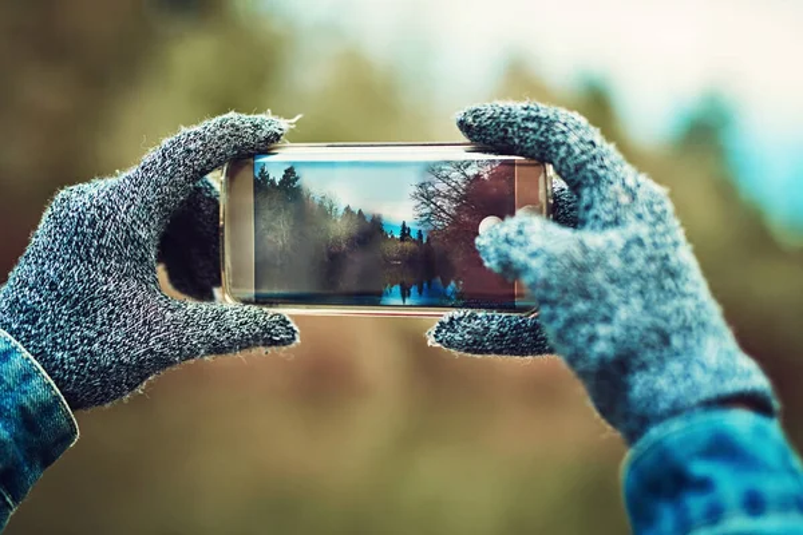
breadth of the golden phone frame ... 8.0 cm
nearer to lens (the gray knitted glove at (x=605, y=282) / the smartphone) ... The gray knitted glove
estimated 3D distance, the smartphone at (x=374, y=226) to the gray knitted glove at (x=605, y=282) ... 11.9 cm
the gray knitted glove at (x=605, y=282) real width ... 9.6 cm
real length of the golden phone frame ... 15.3 cm
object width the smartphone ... 7.6 cm
